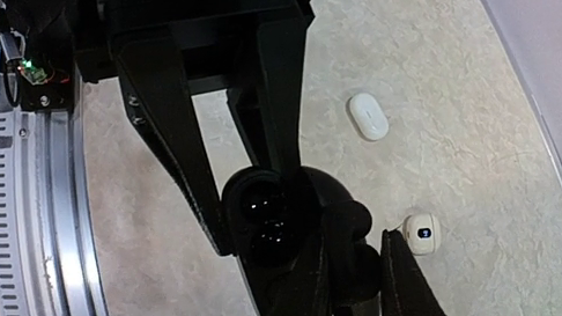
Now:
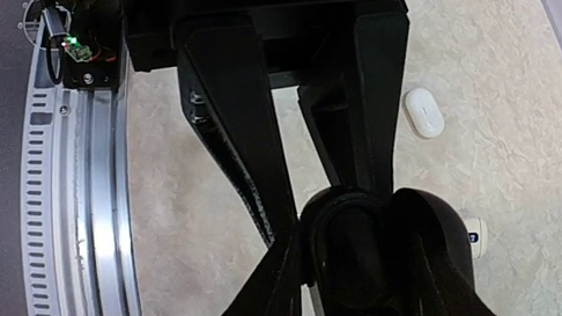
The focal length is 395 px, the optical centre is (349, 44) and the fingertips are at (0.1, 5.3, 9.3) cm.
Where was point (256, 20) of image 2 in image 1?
[174, 32]
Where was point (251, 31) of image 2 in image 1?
[170, 42]
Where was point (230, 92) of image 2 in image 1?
[157, 91]
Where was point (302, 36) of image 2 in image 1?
[220, 43]
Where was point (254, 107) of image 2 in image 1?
[177, 103]
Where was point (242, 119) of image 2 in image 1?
[167, 113]
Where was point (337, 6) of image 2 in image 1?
[243, 16]
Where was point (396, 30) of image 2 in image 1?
[293, 34]
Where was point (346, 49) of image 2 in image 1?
[254, 52]
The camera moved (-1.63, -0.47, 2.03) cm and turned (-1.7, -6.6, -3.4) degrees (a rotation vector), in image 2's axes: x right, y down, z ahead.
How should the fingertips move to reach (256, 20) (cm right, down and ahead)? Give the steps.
In image 1: (174, 32)
Lens distortion: too large to triangulate
Estimated depth ≈ 10.9 cm
Right of the camera = (x − centre x) × depth ÷ focal length = (256 − 349) × 10.9 ÷ 395 = -2.6 cm
Down from the camera = (y − centre y) × depth ÷ focal length = (20 − 44) × 10.9 ÷ 395 = -0.7 cm
From the fingertips = (right, down, depth) − fingertips = (-2.6, -0.7, 10.9) − (0.1, 5.3, 9.3) = (-2.7, -6.0, 1.6) cm
Would closing now pinch that exact spot? no
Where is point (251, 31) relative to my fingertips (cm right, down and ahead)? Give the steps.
In image 1: (170, 42)
Lens distortion: too large to triangulate
Estimated depth ≈ 10.0 cm
Right of the camera = (x − centre x) × depth ÷ focal length = (251 − 349) × 10.0 ÷ 395 = -2.5 cm
Down from the camera = (y − centre y) × depth ÷ focal length = (31 − 44) × 10.0 ÷ 395 = -0.3 cm
From the fingertips = (right, down, depth) − fingertips = (-2.5, -0.3, 10.0) − (0.1, 5.3, 9.3) = (-2.6, -5.6, 0.7) cm
Would closing now pinch that exact spot? no
